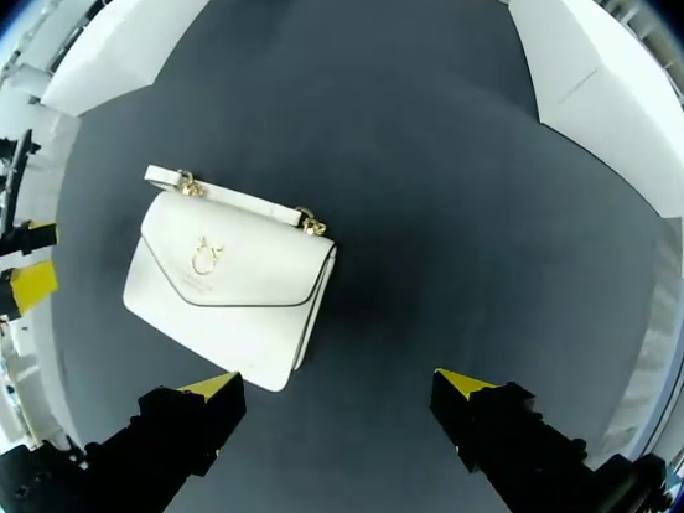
If you measured from the camera, would the spot at pixel (175, 285) or the spot at pixel (395, 481) be closer? -> spot at pixel (175, 285)
i need the depth for the spot at pixel (192, 179)
Measure in cm. -> 24.7
Is the spot at pixel (361, 317) nearer than 44 centimetres to the camera or not? Reply YES or NO. -> YES
Roughly how much farther back than the spot at pixel (276, 377) is the spot at pixel (345, 295) in cm? -> 5.4
Any idea how far the spot at pixel (395, 481) is from the spot at pixel (175, 285) in cm? -> 33.3
How far does the camera sit from the spot at pixel (431, 73) in cm? -> 24.3
Tell me how far it is between the spot at pixel (345, 295) and the spot at pixel (192, 179). Measure in cm. -> 20.8
